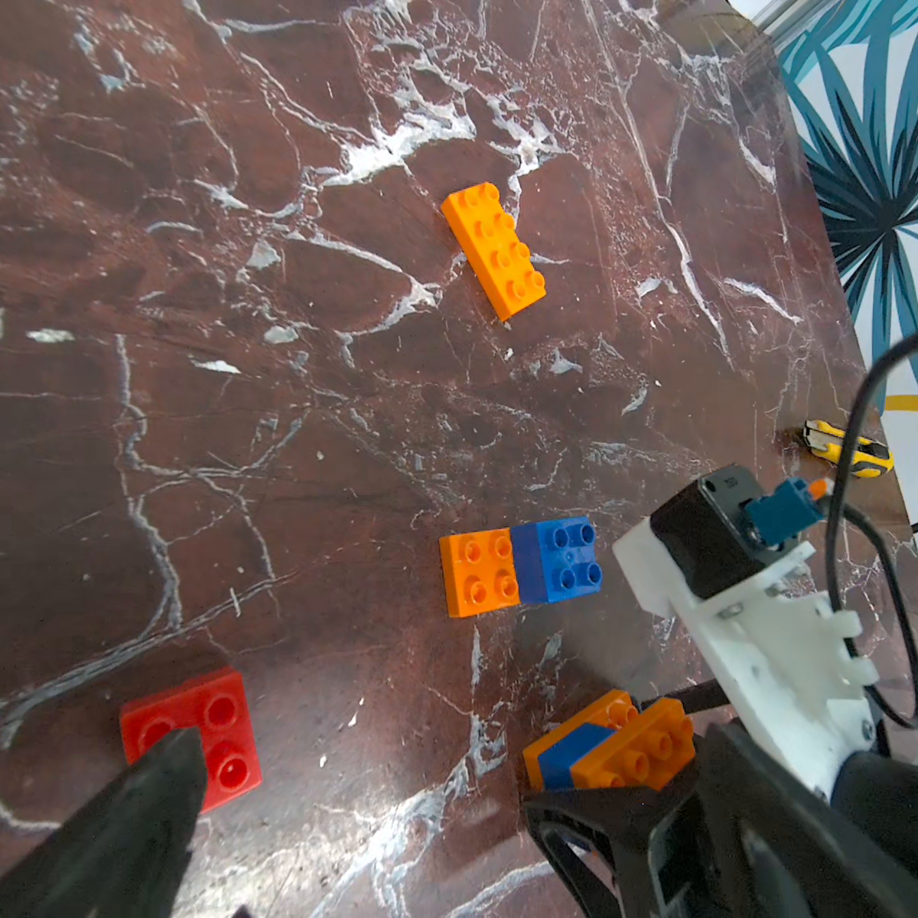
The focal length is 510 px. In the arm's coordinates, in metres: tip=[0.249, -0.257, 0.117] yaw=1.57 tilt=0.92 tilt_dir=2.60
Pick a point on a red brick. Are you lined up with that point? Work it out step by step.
Red brick: pixel (224, 738)
Spot straight below the gripper: (280, 689)
Offset right in the picture: about -0.021 m
Offset up in the picture: about -0.009 m
Picture right, in the arm's axes = (cos(yaw), sin(yaw)) = (cos(1.57), sin(1.57)) = (0.001, 1.000)
Picture up, in the arm's axes = (-sin(yaw), cos(yaw)) = (-1.000, 0.001)
Move = offset right * picture right + offset up * picture up = -0.021 * (0.001, 1.000) + (-0.009) * (-1.000, 0.001) = (0.009, -0.021) m
New position = tip + move = (0.249, -0.257) + (0.009, -0.021) = (0.258, -0.278) m
Distance to move = sqrt(0.009^2 + (-0.021)^2) = 0.023 m
Lined up (within 0.02 m)? 0.023 >= 0.02, so no
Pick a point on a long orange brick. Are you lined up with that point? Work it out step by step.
Long orange brick: pixel (495, 250)
Spot straight below the gripper: (280, 689)
Offset right in the picture: about 0.088 m
Offset up in the picture: about 0.192 m
Picture right, in the arm's axes = (cos(yaw), sin(yaw)) = (cos(1.57), sin(1.57)) = (0.001, 1.000)
Picture up, in the arm's axes = (-sin(yaw), cos(yaw)) = (-1.000, 0.001)
Move = offset right * picture right + offset up * picture up = 0.088 * (0.001, 1.000) + 0.192 * (-1.000, 0.001) = (-0.192, 0.088) m
New position = tip + move = (0.249, -0.257) + (-0.192, 0.088) = (0.057, -0.169) m
Distance to move = sqrt((-0.192)^2 + 0.088^2) = 0.211 m
Lined up (within 0.02 m)? 0.211 >= 0.02, so no
